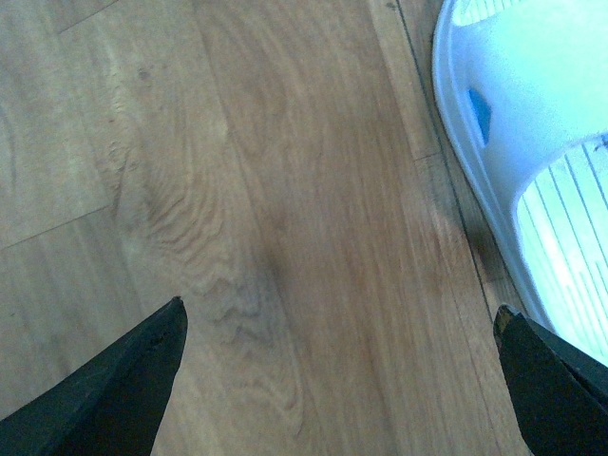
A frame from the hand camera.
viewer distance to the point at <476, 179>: 19.0 cm
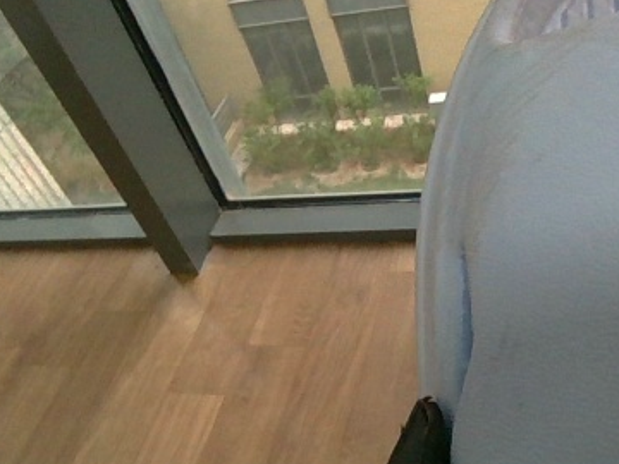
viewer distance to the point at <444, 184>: 10.7 cm
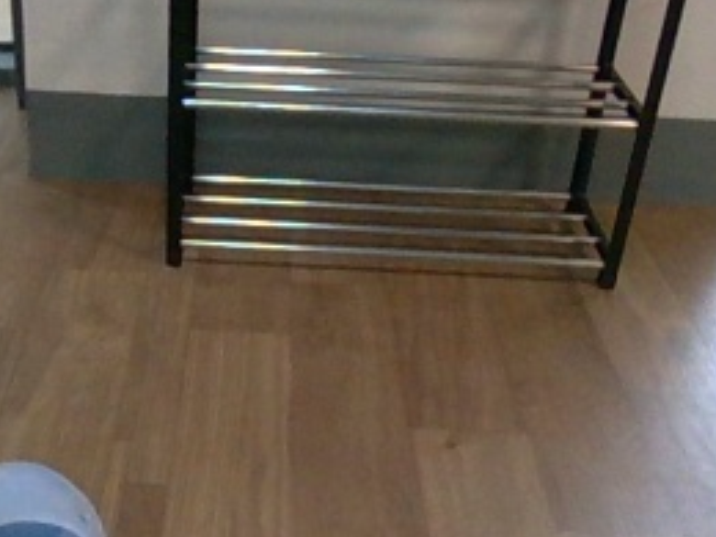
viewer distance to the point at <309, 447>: 94.2 cm
